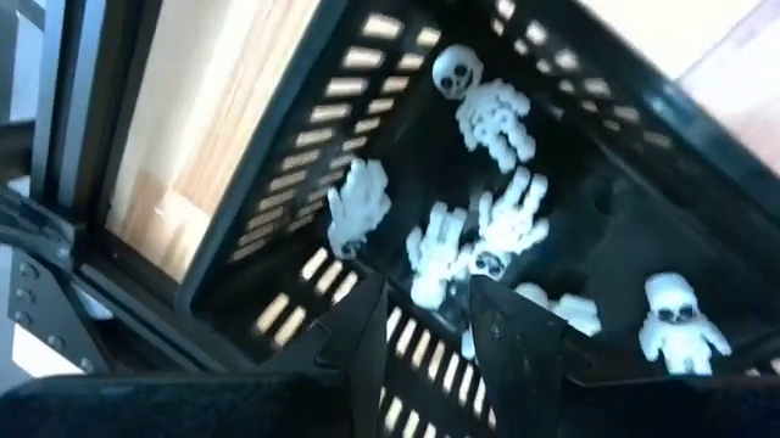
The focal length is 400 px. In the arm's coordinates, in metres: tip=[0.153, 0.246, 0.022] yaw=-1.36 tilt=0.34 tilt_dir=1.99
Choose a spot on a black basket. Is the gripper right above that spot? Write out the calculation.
Black basket: at (662, 205)
Where the gripper would land: (443, 262)
Gap right in the image ≈ 0.057 m
Gap up in the image ≈ 0.023 m
Image right, in the arm's axes = (cos(yaw), sin(yaw)) = (cos(-1.36), sin(-1.36)) = (0.209, -0.978)
Image up, in the arm's axes = (-sin(yaw), cos(yaw)) = (0.978, 0.209)
Move = gap right * image right + gap up * image up = 0.057 * (0.209, -0.978) + 0.023 * (0.978, 0.209) = (0.034, -0.051) m
Target = tip + move = (0.153, 0.246) + (0.034, -0.051) = (0.187, 0.195) m
Length of the move = sqrt(0.034^2 + (-0.051)^2) = 0.061 m
Lined up (within 0.02 m)? 0.061 >= 0.02, so no
